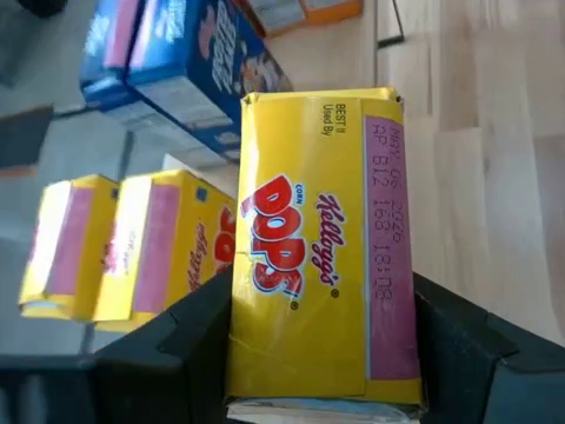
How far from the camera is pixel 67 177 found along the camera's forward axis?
2.13 metres

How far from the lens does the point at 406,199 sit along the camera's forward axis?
0.285ft

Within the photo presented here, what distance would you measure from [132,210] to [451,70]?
1.255 ft

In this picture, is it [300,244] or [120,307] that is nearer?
[300,244]

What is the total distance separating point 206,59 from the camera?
0.21m

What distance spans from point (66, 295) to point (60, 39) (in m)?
3.19

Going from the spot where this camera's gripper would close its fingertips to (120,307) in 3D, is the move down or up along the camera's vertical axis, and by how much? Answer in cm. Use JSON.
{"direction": "down", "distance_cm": 2.0}

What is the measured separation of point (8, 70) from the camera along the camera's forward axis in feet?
9.60

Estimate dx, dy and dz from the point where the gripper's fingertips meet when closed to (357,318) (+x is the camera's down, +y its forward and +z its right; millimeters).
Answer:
(1, -33, 4)

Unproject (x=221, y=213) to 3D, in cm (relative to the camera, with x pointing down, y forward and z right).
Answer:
(0.1, 19.5, -3.1)

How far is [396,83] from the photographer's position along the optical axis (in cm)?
44.0

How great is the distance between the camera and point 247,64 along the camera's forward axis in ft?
0.82

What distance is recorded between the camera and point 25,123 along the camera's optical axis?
100.61 inches

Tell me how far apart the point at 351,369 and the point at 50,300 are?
15.7 cm

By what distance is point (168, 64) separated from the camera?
0.659ft

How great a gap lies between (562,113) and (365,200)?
0.37 meters

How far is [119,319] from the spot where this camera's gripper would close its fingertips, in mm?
97

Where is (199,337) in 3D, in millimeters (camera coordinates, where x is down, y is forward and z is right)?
(21, 64, -14)

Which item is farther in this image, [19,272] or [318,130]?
[19,272]

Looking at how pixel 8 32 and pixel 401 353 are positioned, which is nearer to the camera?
pixel 401 353

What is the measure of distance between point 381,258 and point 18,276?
8.122ft

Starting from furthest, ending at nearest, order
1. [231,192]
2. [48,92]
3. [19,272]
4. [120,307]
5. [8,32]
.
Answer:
[8,32]
[48,92]
[19,272]
[231,192]
[120,307]

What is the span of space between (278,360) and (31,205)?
258.9 centimetres

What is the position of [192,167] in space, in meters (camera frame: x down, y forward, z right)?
(-0.038, 0.332, -0.078)

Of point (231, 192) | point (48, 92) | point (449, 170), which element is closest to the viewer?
point (231, 192)

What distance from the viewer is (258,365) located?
0.07 m

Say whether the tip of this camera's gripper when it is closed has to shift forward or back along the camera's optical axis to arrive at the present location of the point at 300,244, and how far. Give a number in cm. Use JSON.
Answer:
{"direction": "back", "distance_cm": 2.8}
